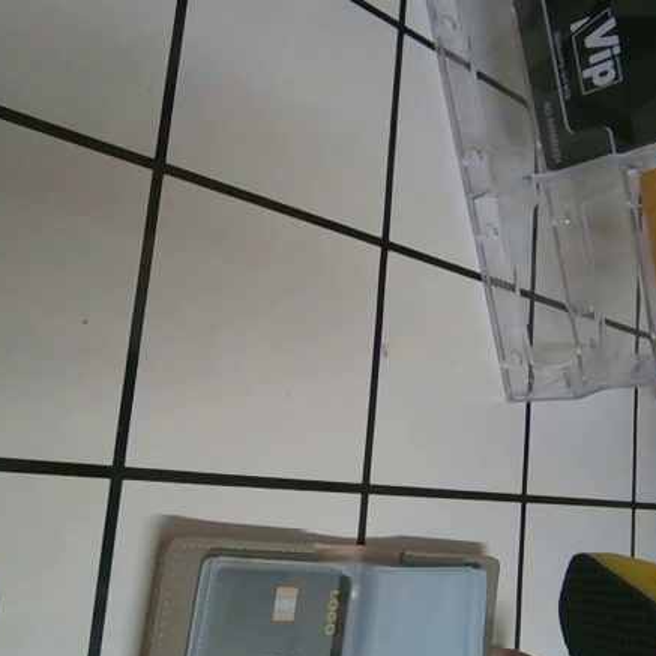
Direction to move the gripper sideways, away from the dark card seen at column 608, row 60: left.
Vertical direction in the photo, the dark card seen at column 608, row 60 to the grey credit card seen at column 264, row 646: down.
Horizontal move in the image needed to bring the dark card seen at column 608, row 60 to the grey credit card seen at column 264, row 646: left.
